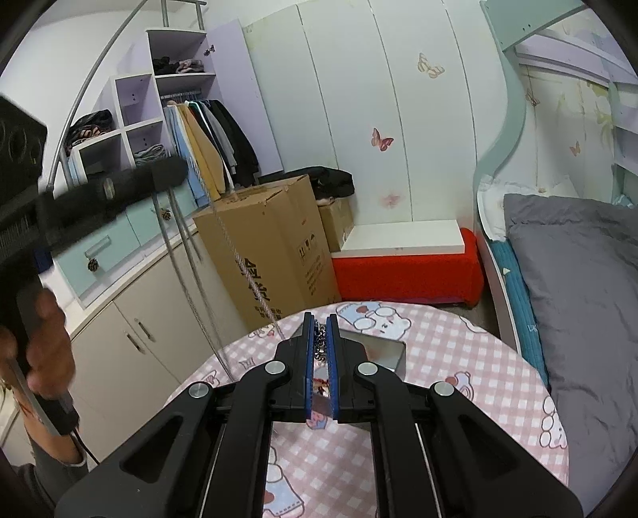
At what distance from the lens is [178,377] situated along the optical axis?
0.89 metres

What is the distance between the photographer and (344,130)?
1.22 metres

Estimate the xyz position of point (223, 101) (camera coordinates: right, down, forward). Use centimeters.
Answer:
(-58.8, -98.2, 121.4)

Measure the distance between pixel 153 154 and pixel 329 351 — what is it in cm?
127.2

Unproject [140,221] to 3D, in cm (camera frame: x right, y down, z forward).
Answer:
(-76.1, -16.3, 84.4)

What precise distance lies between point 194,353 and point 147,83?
1386mm

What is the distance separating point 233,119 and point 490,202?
1.47m

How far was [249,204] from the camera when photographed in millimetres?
811

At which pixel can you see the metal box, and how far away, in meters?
(383, 350), 0.258 meters

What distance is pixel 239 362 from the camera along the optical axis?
1.212 feet

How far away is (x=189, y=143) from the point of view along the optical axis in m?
0.98

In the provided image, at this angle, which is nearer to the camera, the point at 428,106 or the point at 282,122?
the point at 428,106

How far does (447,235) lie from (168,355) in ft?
4.69

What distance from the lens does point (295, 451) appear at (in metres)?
0.22

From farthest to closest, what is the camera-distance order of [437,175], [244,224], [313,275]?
[437,175]
[313,275]
[244,224]

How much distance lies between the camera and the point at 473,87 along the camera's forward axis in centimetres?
82.4

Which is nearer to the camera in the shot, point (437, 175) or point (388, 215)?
point (437, 175)

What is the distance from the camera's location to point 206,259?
106.9 centimetres
